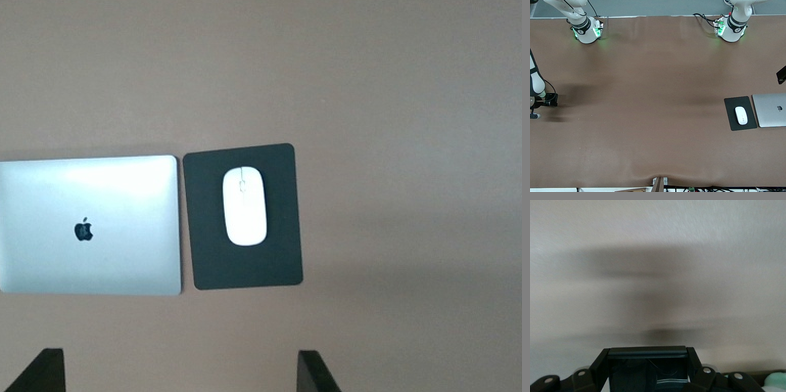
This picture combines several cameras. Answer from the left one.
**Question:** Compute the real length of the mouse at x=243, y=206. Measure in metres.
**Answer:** 0.116 m.

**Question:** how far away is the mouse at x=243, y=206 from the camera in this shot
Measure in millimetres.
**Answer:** 570 mm.

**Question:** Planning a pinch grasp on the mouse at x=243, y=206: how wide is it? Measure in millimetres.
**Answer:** 59 mm.

